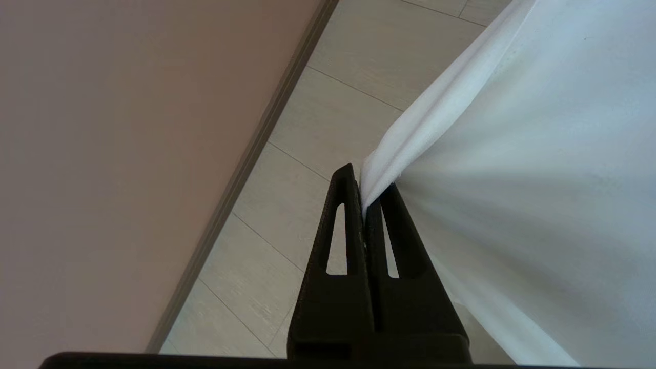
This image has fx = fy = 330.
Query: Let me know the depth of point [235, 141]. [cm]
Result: 70.9 centimetres or so.
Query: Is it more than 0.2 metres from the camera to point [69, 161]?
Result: Yes.
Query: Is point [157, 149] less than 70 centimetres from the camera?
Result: Yes.
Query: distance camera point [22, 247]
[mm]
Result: It's 481 millimetres away.
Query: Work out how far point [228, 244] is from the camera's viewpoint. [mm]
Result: It's about 832 millimetres away.
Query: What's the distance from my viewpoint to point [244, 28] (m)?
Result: I'd estimate 0.580 metres.
